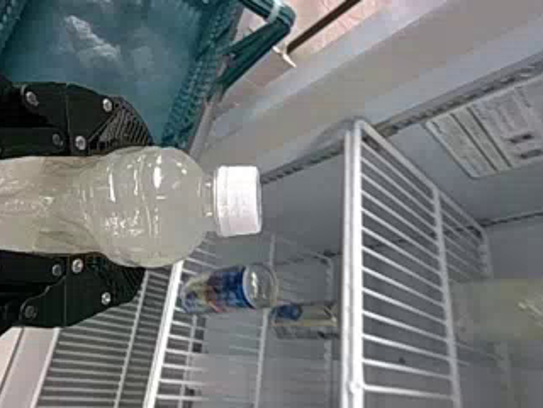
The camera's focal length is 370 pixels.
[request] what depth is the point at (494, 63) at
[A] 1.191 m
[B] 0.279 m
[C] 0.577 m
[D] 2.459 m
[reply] B
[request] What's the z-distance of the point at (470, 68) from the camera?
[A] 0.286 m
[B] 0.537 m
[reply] A
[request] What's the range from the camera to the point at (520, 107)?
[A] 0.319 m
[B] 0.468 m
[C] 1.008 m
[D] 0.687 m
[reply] A
